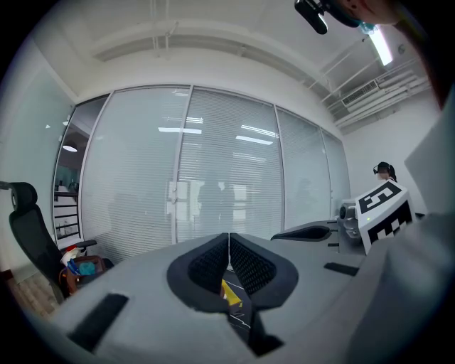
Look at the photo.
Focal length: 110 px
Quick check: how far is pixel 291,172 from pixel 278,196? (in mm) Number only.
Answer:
344
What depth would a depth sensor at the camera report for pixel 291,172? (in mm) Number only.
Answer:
1149
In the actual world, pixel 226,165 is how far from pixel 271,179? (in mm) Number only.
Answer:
503
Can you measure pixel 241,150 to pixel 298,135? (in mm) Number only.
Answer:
957
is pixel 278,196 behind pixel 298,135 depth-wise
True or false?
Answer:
False.
